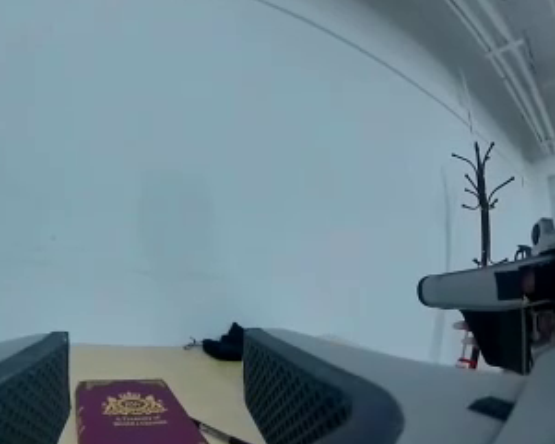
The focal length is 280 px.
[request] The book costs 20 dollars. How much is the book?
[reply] 20 dollars
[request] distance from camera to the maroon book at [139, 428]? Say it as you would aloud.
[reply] Thirty centimetres
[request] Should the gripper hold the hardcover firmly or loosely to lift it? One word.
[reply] Firmly
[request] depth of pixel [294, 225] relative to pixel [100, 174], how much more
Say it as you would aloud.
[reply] Forty-one centimetres
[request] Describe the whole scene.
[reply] Two dark, textured gripper fingers reach over a pale yellowish table holding a maroon book with gold decoration, a slim dark pen-like item and a black object near the back. Behind the table is a plain pale wall. A dark coat rack and part of some grey and black equipment are on the right.
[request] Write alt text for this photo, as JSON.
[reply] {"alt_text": "Wrist camera view of a robot gripper over a pale tabletop with a maroon book, a dark pen-like item and a black object, with a coat rack in the background."}
